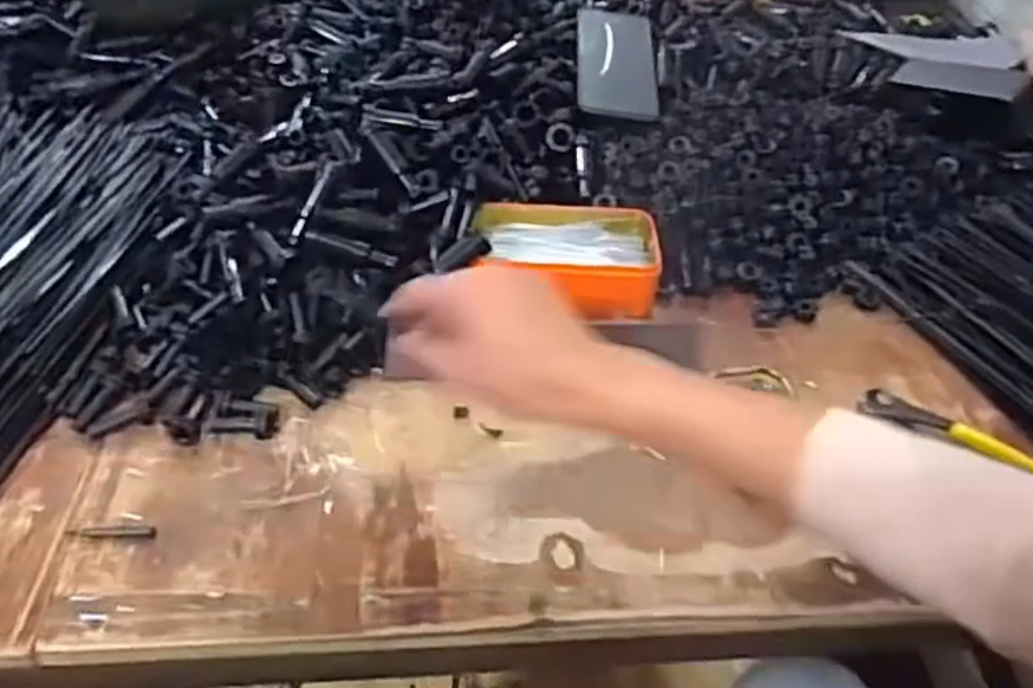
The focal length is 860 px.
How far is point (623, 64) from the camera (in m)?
0.825
